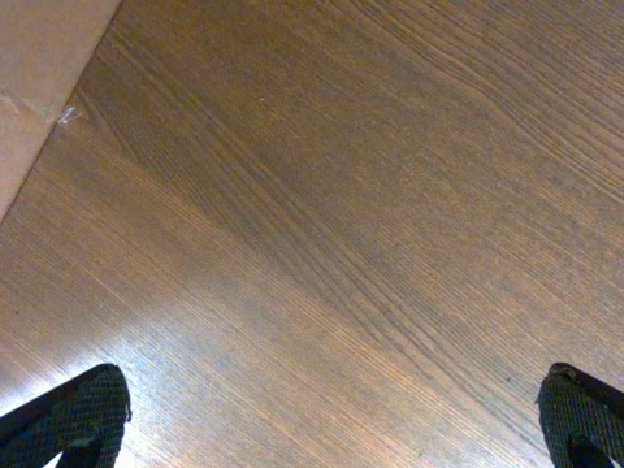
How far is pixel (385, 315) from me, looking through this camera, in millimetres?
291 millimetres
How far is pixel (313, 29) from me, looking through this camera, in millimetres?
289 millimetres
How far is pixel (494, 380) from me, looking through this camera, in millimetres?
276 millimetres
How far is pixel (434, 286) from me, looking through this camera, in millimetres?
281 millimetres
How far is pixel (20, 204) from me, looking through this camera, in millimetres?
357 millimetres
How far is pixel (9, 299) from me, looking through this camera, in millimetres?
367 millimetres
